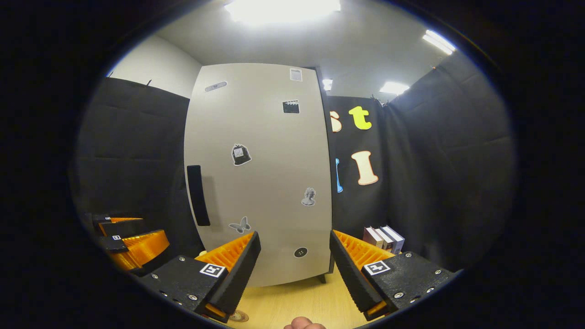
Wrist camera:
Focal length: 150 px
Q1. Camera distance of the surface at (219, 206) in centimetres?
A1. 27.5 cm

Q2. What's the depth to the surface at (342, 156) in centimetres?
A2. 107.6 cm

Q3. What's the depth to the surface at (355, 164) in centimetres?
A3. 105.1 cm

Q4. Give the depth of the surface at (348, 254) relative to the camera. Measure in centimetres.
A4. 9.0 cm

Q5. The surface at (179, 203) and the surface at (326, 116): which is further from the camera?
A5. the surface at (179, 203)

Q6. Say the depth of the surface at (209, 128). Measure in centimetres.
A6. 26.8 cm

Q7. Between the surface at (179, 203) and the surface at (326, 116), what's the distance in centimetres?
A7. 110.1 cm

